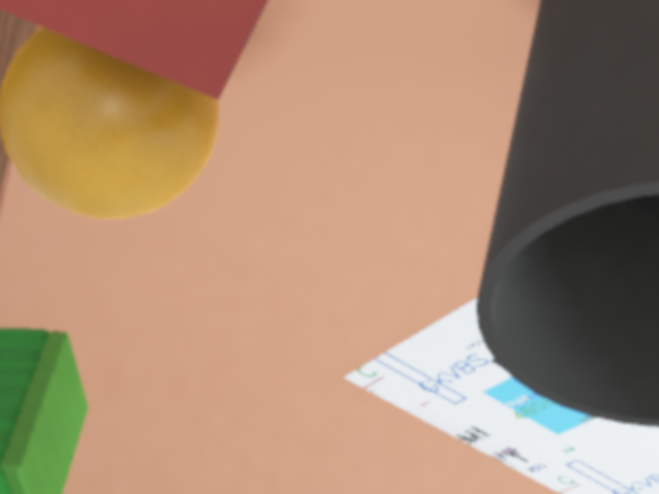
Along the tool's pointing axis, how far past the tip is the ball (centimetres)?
11.1 centimeters
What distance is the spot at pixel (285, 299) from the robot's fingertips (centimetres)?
25.0 centimeters
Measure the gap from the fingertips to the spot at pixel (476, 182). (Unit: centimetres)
19.0 centimeters
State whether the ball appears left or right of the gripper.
left
